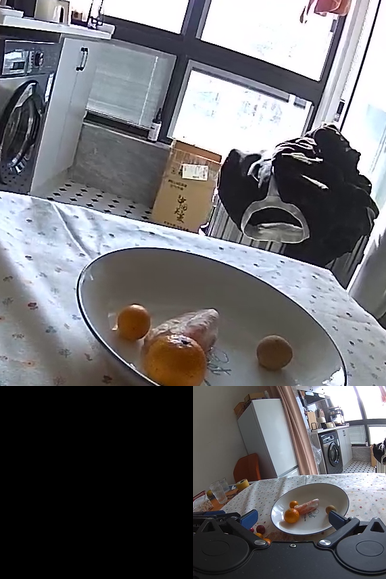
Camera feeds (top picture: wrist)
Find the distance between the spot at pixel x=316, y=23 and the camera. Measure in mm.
2633 millimetres.
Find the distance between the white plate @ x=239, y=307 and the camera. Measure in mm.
422 millimetres.
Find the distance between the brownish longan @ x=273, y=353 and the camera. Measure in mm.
366 millimetres.
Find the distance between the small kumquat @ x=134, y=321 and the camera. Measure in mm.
339 millimetres.
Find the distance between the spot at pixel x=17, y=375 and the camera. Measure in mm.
273 millimetres.
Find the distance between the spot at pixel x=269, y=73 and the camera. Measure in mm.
2810 millimetres.
